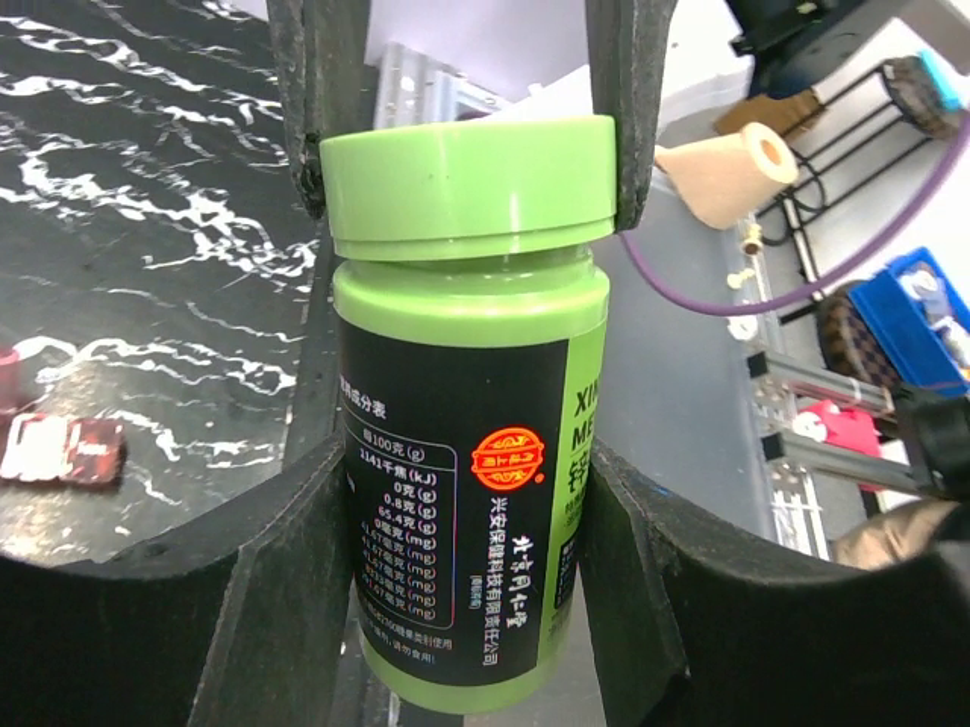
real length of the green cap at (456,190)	45 millimetres.
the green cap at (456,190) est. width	18 millimetres.
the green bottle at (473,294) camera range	87 millimetres.
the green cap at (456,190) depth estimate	81 millimetres.
